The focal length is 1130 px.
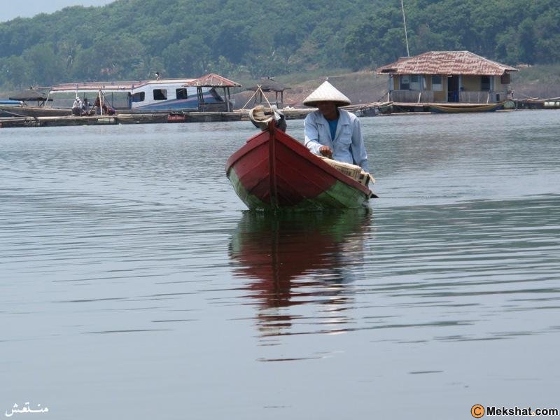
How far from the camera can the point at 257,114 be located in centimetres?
1303

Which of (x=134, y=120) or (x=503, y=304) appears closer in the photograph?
(x=503, y=304)

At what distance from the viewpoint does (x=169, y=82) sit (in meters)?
70.8

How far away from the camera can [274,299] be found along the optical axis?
26.8ft

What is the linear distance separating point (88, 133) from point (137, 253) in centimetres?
4634

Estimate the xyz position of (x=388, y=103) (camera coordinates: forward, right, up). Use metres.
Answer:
(68.25, 6.52, 6.44)

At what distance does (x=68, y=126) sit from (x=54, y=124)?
460 cm

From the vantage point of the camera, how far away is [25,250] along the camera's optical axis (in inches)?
466

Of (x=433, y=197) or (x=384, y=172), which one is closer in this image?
(x=433, y=197)

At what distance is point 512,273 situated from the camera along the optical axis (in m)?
8.93

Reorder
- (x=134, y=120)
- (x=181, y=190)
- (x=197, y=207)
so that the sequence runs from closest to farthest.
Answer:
(x=197, y=207) → (x=181, y=190) → (x=134, y=120)

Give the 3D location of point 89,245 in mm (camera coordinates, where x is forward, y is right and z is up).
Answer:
(12094, -2031, -378)

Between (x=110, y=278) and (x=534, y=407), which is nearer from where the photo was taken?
(x=534, y=407)

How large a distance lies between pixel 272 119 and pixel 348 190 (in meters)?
1.65

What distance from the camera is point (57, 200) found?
1845 centimetres

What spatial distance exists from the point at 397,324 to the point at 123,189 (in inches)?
545

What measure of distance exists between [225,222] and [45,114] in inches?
2175

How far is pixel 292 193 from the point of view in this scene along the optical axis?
45.2 ft

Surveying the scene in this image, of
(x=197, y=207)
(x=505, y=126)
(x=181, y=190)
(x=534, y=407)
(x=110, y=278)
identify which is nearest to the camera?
(x=534, y=407)

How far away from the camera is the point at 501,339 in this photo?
6.58 meters

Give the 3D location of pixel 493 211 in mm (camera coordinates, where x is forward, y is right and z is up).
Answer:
(14227, 2680, -22)

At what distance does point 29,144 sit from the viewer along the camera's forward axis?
45.5 m

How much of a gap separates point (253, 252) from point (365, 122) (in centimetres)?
5024
